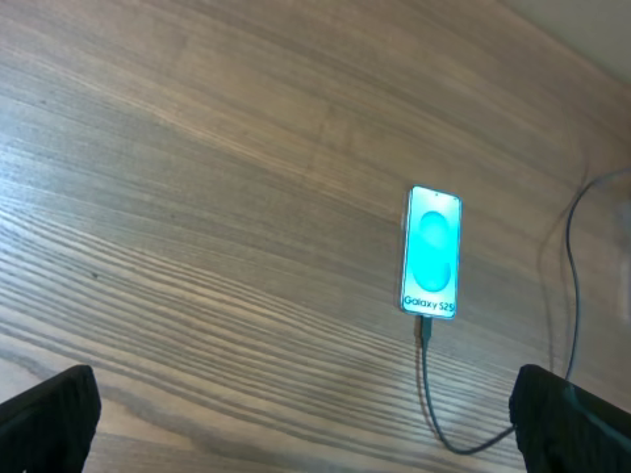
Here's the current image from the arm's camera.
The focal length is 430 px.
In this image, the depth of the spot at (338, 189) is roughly 0.461 m.
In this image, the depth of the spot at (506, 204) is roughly 0.548 m.
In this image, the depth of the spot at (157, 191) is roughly 0.389 m.
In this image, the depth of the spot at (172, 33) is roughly 0.422 m.
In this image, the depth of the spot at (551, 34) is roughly 0.644 m.
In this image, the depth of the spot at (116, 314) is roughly 0.359 m.
